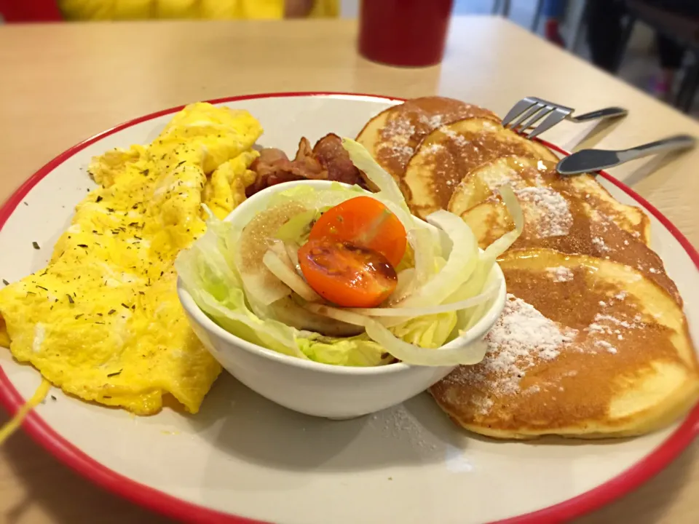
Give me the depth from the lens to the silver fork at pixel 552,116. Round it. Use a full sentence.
The z-distance from the camera to the silver fork at pixel 552,116 is 43 centimetres.
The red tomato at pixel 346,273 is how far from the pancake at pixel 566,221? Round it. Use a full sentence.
The pancake at pixel 566,221 and the red tomato at pixel 346,273 sit about 14 centimetres from each other.
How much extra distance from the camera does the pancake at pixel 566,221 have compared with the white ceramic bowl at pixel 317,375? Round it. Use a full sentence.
From the viewpoint, the pancake at pixel 566,221 is farther than the white ceramic bowl at pixel 317,375 by approximately 11 centimetres.
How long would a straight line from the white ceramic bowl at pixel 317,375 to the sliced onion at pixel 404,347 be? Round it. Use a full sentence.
From the white ceramic bowl at pixel 317,375 to the sliced onion at pixel 404,347 it is 3 centimetres.
